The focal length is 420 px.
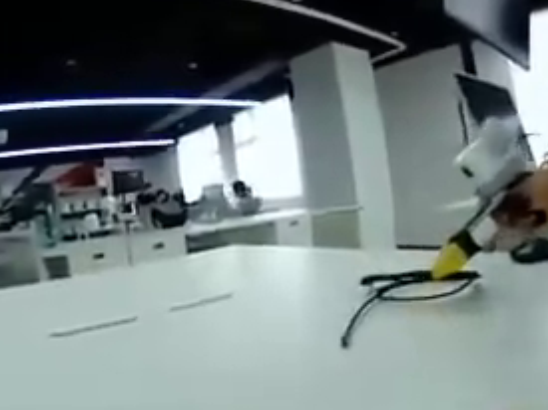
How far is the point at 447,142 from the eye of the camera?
16.567 feet

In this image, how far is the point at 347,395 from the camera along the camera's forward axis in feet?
0.963

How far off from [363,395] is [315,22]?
4755 mm

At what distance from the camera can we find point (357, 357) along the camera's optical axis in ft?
1.200

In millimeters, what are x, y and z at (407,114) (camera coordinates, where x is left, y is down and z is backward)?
(-1847, -1244, -5468)

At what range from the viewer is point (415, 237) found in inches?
214.67

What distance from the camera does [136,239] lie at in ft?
9.050

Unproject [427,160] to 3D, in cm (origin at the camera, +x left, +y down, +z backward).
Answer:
(-203.6, -60.8, -527.5)

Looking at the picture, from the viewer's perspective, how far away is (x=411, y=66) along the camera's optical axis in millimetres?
5350

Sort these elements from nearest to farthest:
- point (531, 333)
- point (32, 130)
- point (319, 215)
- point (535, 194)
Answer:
point (531, 333) → point (535, 194) → point (319, 215) → point (32, 130)

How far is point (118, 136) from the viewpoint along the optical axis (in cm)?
606.4

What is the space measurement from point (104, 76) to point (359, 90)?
10.178 ft

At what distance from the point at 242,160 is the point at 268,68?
4.861ft

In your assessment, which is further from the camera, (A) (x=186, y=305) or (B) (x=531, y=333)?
(A) (x=186, y=305)

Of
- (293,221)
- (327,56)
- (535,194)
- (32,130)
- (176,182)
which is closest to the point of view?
(535,194)

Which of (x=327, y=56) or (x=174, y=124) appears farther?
(x=174, y=124)

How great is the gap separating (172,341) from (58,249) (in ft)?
7.620

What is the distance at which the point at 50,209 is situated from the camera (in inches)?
220.48

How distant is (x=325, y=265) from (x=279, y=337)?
0.439 metres

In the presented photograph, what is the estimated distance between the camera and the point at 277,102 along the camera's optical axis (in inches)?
240.99

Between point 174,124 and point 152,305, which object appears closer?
point 152,305

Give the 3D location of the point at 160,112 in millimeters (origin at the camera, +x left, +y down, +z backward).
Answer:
(1704, -1443, -6172)

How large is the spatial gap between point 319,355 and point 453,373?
5.25 inches
